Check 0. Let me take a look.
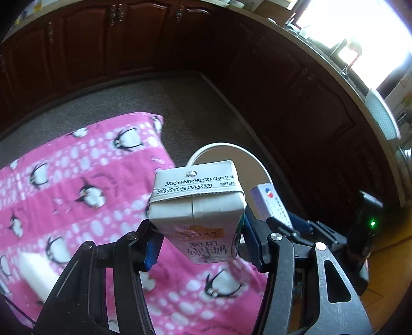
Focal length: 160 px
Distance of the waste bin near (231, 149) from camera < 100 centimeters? Yes
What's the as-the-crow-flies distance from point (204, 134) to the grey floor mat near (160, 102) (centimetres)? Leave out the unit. 41.3
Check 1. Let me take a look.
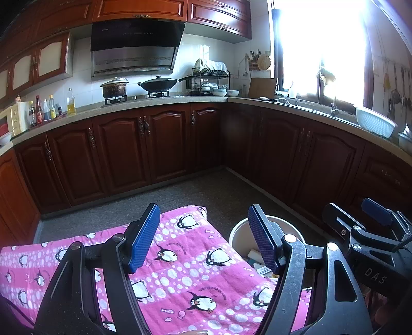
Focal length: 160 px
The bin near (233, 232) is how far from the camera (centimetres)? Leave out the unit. 47.7
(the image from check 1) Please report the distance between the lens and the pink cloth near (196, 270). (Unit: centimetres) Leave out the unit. 28.5
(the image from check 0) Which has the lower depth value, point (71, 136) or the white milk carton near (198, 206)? white milk carton near (198, 206)
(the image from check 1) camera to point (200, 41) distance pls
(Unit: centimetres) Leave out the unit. 148.6
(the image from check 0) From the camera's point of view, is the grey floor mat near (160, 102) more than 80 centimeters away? Yes
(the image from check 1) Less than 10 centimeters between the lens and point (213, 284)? No
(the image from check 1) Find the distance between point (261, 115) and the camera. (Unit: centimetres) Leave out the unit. 114.0
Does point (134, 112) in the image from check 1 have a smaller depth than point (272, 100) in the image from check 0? No
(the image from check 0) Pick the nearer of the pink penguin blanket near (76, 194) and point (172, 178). point (172, 178)
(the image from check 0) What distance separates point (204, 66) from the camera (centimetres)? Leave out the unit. 122.2
